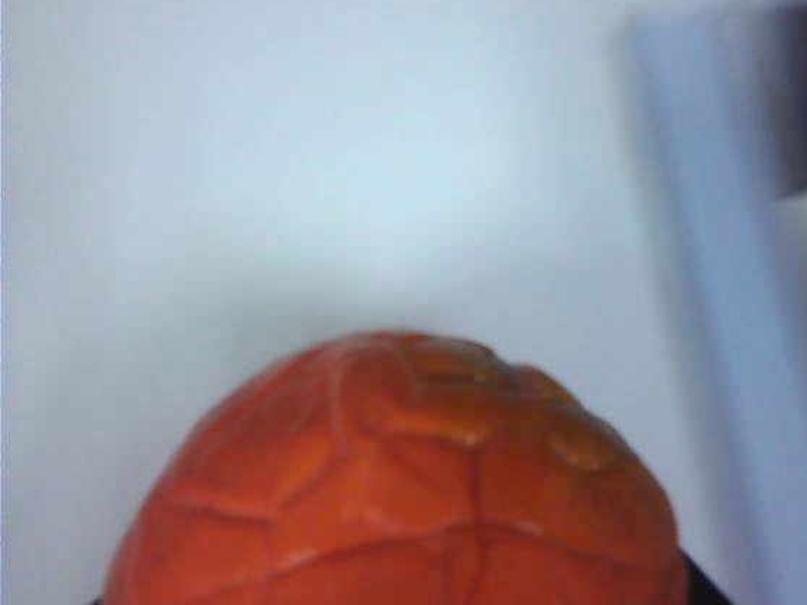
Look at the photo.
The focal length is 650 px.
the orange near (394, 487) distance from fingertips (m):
0.04
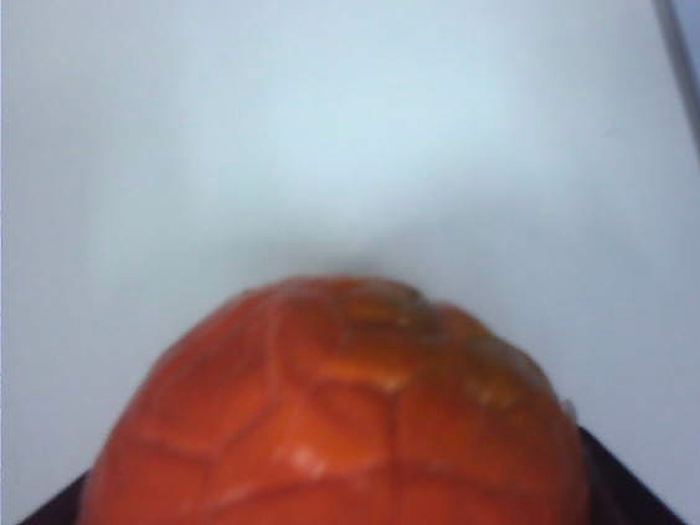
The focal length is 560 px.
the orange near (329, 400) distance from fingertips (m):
0.04
